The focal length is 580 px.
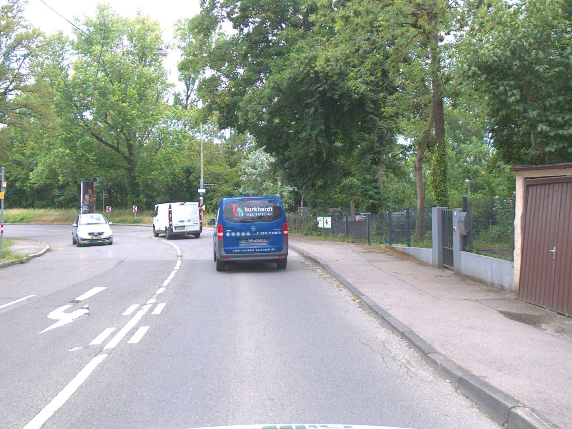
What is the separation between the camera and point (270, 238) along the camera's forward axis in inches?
556

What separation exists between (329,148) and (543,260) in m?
18.3

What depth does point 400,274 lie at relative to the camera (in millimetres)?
12734

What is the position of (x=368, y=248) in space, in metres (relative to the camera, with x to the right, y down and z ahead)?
(2.74, 1.09, 19.39)

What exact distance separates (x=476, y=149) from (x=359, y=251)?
144 ft

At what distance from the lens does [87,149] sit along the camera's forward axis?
5109 cm

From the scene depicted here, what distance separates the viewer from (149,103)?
52471mm

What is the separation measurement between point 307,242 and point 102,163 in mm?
35936

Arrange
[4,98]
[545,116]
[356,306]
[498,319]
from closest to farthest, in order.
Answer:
[498,319] < [356,306] < [545,116] < [4,98]

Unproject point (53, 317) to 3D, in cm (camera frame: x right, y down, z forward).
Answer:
(-353, 149, 872)

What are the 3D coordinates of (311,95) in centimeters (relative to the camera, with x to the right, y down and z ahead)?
(108, -485, 2478)

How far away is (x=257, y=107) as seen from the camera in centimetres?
2526

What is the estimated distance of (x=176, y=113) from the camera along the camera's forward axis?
55.0m

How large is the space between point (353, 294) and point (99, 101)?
4149 cm

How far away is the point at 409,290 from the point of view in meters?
10.4

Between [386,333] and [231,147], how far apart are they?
58.7 metres

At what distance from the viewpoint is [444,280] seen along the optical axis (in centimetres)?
1179

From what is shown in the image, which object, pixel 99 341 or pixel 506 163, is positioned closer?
pixel 99 341

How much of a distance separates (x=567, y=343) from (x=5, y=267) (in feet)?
53.4

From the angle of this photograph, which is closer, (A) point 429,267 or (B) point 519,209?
(B) point 519,209

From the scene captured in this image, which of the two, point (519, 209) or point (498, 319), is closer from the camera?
point (498, 319)

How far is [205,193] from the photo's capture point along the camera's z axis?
53.7 meters

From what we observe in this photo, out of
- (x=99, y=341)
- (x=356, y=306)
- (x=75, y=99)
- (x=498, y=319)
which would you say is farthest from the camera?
(x=75, y=99)
